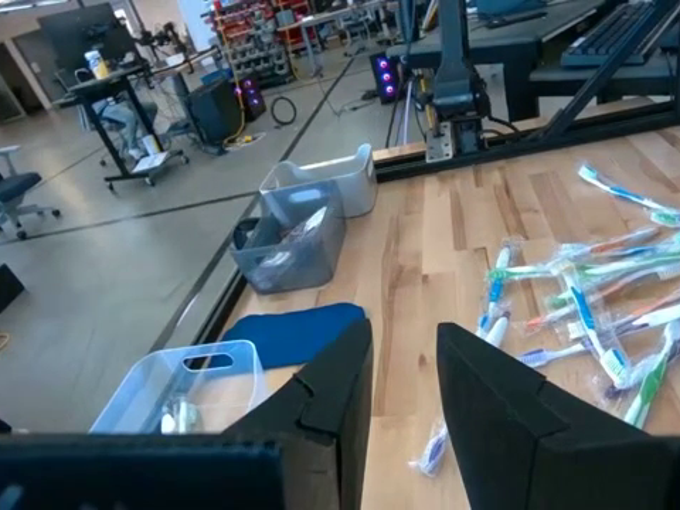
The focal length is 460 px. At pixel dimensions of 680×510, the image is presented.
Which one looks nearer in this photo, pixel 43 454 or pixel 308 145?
pixel 43 454

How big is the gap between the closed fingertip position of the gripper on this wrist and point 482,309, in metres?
0.385

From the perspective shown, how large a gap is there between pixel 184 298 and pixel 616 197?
6.777ft

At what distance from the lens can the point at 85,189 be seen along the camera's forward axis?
4.221 metres

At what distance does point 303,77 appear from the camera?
16.609 feet

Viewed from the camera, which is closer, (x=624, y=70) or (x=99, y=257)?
(x=624, y=70)

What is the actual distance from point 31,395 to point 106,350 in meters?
0.339

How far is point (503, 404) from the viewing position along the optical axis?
0.218 ft

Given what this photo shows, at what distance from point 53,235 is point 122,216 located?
0.587 meters

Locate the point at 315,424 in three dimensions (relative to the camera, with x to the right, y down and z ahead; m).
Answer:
(-0.003, 0.023, 0.061)

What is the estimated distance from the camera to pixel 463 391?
0.084m

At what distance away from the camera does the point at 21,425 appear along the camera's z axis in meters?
1.883

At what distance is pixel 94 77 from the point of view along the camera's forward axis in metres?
3.828

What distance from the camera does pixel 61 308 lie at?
2584mm

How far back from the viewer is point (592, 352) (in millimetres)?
389

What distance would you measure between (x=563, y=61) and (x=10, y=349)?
107.72 inches

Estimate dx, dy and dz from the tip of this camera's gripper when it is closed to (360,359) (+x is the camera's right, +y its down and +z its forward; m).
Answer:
(-0.012, -0.001, -0.025)

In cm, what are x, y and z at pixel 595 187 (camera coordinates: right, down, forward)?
(32.6, -8.6, 56.7)

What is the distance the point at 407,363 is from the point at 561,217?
27.2cm

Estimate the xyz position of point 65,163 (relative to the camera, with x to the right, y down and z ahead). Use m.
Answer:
(-2.846, -0.950, 4.893)

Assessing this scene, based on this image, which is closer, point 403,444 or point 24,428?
point 403,444

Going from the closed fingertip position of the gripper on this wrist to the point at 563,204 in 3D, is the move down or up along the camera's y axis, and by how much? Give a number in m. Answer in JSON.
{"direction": "up", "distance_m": 0.083}

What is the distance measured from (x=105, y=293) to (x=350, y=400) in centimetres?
279.7

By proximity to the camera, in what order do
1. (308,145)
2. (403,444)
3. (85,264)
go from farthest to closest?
(308,145) → (85,264) → (403,444)

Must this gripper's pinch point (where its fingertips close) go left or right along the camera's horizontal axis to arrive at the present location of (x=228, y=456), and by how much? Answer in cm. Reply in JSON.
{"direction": "left", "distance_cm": 2.4}

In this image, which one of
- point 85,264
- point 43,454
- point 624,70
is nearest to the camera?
point 43,454

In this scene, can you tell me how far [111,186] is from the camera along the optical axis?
4.035 m
